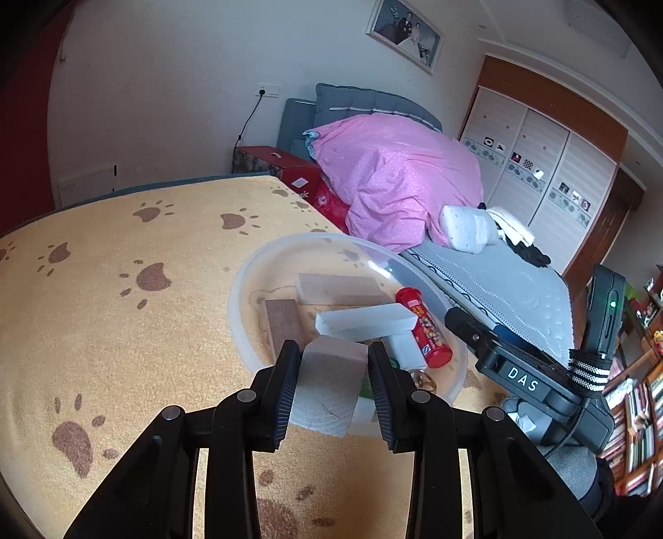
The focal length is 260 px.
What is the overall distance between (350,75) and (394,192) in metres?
1.234

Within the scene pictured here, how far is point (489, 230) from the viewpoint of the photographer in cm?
133.8

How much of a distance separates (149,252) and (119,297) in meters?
0.069

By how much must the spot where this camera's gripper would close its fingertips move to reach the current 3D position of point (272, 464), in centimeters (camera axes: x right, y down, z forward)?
(-3.8, 8.3, 0.0)

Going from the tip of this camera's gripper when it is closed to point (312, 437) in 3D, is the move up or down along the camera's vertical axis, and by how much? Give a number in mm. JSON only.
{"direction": "down", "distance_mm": 73}

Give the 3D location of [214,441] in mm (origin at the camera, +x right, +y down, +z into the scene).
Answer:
(-32, 43, 54)

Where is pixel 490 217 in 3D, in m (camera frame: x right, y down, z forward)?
(1.041, -0.421, 1.420)

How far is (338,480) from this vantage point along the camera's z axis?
133 mm

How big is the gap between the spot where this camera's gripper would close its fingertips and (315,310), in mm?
116

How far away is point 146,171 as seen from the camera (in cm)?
107.7

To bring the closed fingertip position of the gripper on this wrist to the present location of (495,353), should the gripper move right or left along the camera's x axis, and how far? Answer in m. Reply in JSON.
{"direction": "right", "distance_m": 0.089}

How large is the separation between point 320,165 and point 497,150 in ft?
9.350

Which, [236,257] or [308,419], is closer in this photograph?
[308,419]

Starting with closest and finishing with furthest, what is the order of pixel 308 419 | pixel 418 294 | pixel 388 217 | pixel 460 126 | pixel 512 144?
1. pixel 308 419
2. pixel 418 294
3. pixel 388 217
4. pixel 512 144
5. pixel 460 126

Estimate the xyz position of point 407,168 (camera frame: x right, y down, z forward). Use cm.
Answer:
(33.8, -50.9, 103.3)

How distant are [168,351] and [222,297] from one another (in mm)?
74

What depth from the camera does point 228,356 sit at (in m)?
0.182

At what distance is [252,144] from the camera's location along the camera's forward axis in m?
1.431

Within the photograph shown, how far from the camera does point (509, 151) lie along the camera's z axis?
8.152ft

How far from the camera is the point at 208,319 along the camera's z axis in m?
0.200

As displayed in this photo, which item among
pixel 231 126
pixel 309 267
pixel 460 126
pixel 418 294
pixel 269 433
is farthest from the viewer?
pixel 460 126

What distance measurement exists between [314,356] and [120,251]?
264mm

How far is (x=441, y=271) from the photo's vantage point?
1.045 meters

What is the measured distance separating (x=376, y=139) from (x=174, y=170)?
1173 millimetres

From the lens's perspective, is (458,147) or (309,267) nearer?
(309,267)

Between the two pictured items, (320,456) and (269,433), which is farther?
(320,456)

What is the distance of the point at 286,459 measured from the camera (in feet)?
0.448
